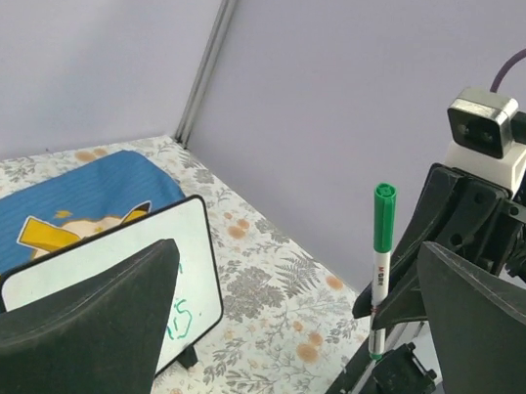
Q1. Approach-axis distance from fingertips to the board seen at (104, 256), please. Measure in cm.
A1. 17.1cm.

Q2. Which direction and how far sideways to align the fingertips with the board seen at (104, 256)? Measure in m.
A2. My estimate is 0.227m to the left.

